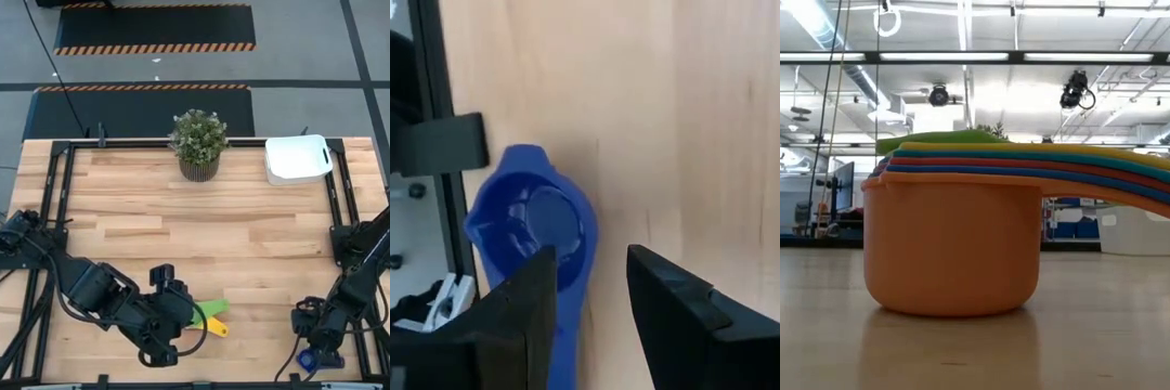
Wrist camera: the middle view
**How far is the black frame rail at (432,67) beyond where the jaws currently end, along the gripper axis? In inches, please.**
Estimated 3.3 in.

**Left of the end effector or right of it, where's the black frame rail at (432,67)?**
Left, no doubt.

